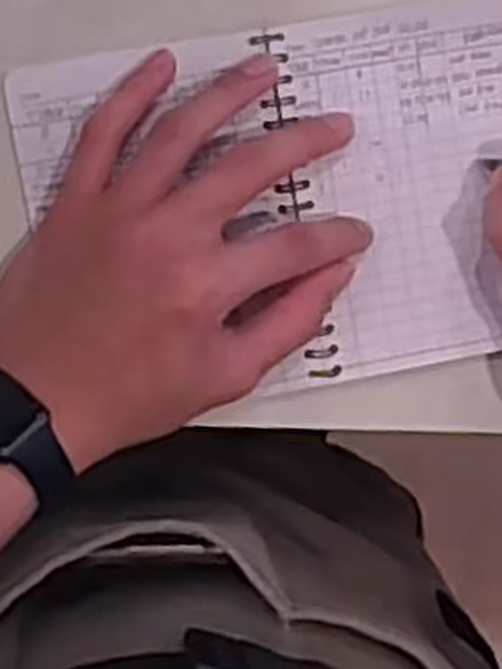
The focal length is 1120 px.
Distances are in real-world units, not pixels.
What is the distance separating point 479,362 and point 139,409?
0.486 ft

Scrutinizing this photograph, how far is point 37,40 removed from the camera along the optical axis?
0.436 m

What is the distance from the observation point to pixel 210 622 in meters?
0.400

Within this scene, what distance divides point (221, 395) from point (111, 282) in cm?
6.2

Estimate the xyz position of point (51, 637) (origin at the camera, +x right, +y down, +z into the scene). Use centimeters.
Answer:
(-6.9, 10.4, 40.3)

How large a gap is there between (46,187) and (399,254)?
145 mm

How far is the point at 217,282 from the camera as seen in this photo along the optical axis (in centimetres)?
38.6

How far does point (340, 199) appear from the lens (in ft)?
1.480

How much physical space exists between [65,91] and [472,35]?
164 mm

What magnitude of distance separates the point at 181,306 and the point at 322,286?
0.068 m

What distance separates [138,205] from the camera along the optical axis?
16.02 inches

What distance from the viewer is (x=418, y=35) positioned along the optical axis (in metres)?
0.442

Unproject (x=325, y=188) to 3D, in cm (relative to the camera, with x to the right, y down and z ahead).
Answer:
(3.0, -5.9, 44.9)

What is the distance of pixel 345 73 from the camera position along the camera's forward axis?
17.41 inches

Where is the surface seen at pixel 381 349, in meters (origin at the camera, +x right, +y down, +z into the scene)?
(0.053, 0.005, 0.460)

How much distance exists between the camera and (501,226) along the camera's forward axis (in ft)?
1.403

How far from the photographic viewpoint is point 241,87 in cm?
41.8

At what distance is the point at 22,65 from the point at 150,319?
121 millimetres
